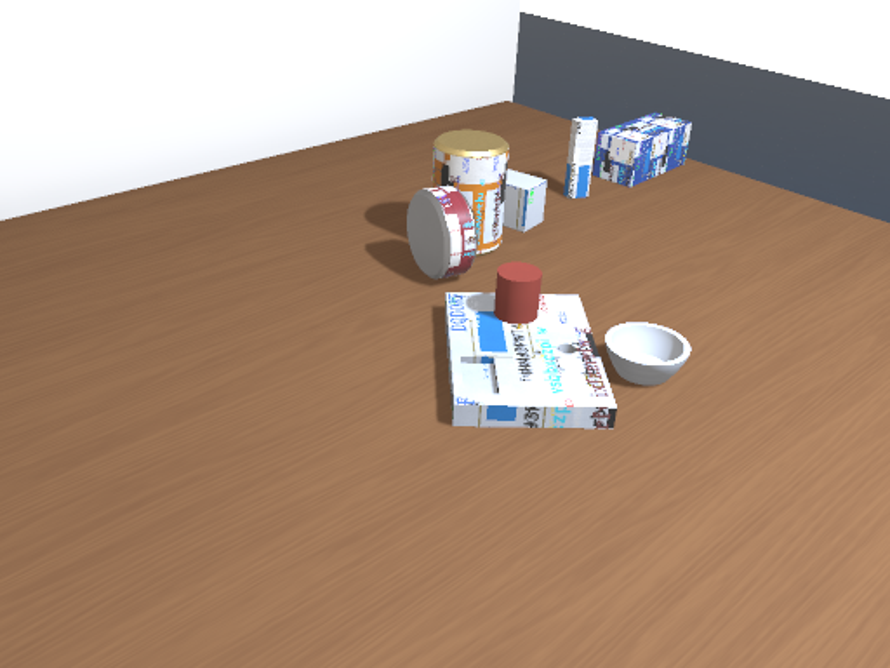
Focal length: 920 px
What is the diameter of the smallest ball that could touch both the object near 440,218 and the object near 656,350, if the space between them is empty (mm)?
157 millimeters

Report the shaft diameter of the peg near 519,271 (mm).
37 millimeters

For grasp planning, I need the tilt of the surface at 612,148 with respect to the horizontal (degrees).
90°

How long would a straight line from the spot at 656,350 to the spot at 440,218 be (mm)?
224 millimeters

